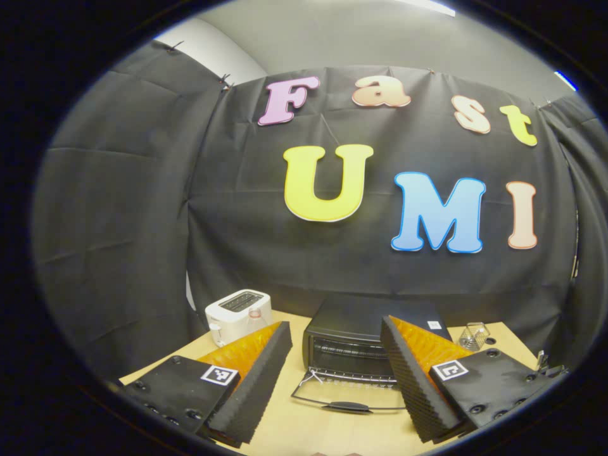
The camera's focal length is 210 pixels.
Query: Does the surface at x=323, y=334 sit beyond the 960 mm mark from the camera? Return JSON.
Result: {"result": false}
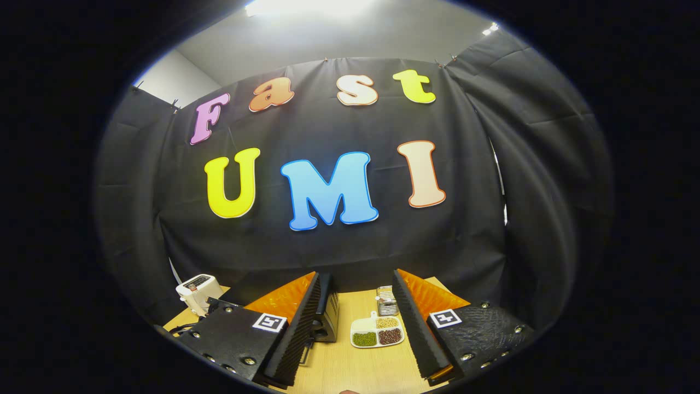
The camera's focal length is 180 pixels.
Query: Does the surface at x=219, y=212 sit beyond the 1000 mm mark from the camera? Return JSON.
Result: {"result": false}
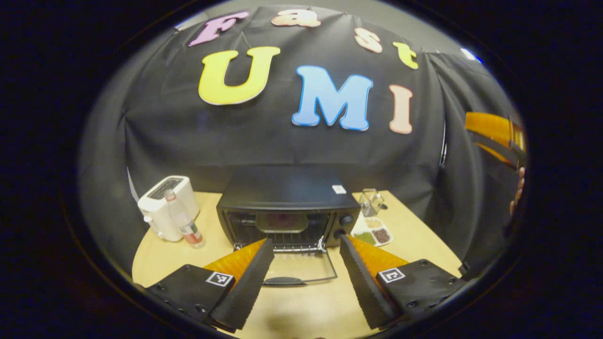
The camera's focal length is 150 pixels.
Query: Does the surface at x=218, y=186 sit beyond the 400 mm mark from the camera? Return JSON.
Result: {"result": true}
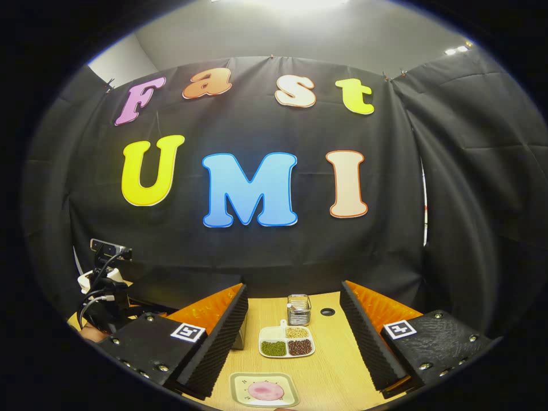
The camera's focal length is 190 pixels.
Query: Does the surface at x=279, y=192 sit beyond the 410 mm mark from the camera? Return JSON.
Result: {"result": true}
